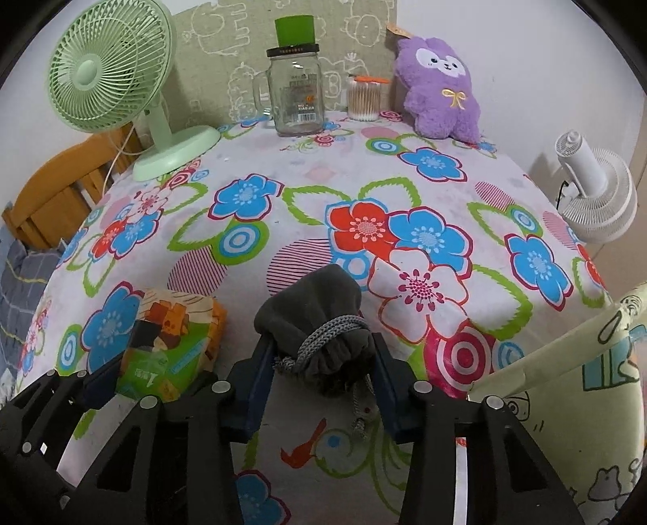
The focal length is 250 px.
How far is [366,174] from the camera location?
0.241 meters

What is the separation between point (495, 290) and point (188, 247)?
9.69 inches

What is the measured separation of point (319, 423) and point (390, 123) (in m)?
0.416

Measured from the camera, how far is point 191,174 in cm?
28.0

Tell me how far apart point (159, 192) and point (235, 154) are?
11.8 centimetres

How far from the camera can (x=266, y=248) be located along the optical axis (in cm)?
18.3

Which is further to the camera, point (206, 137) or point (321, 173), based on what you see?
point (206, 137)

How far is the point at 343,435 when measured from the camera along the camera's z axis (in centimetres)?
10.5

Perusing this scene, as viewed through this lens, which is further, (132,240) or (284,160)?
(284,160)

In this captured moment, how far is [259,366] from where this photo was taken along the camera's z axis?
89 millimetres

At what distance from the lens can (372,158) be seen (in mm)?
263

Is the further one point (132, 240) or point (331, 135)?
point (331, 135)

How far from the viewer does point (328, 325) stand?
0.332ft

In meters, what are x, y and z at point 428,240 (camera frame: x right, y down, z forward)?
(0.083, -0.028, 0.180)

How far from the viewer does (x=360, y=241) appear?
0.182m

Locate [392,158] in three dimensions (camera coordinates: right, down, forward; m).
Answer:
(0.083, -0.139, 0.261)

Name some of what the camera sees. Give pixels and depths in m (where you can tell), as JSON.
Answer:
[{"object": "grey drawstring pouch", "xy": [320, 323], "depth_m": 0.105}, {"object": "glass jar", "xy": [293, 97]}, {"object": "green fan", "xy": [109, 69]}, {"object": "purple plush toy", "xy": [441, 89], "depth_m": 0.259}]

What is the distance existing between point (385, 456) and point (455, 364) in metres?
0.065
